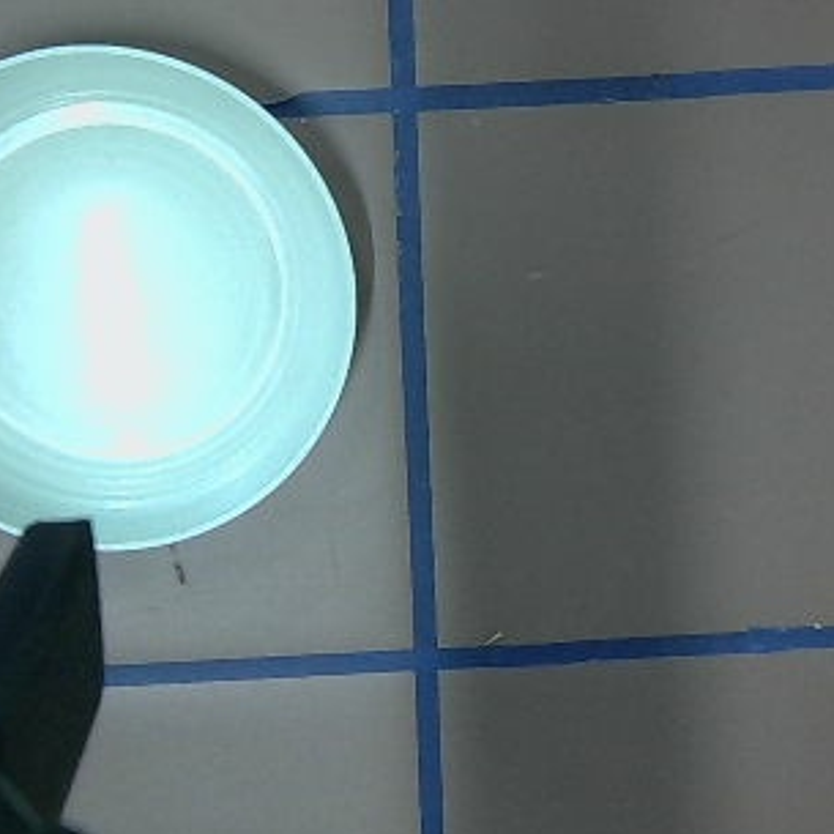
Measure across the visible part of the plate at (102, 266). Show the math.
Real size ≈ 19.5 cm
Opposite edges: (98, 47), (98, 545)
Apparent size = 545 - 47 = 498 px
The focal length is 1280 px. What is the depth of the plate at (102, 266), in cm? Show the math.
Depth = focal length · real size / apparent size = 1280 · 19.5 / 498 = 50.1 cm
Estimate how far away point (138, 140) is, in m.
0.50
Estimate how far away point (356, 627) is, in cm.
53.9
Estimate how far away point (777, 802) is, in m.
0.56
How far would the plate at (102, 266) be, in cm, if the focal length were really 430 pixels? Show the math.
Depth = focal length · real size / apparent size = 430 · 19.5 / 498 = 16.8 cm
